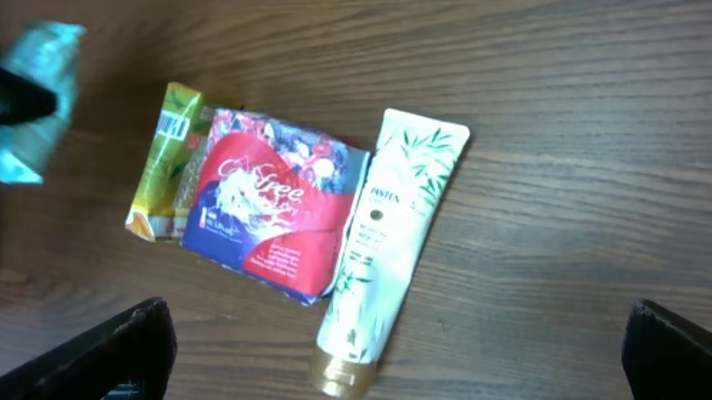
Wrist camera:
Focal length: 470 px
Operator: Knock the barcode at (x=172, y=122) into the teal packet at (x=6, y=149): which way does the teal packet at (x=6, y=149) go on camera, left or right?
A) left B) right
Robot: A
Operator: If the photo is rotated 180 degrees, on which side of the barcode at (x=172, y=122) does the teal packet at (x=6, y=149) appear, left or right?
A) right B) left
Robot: A
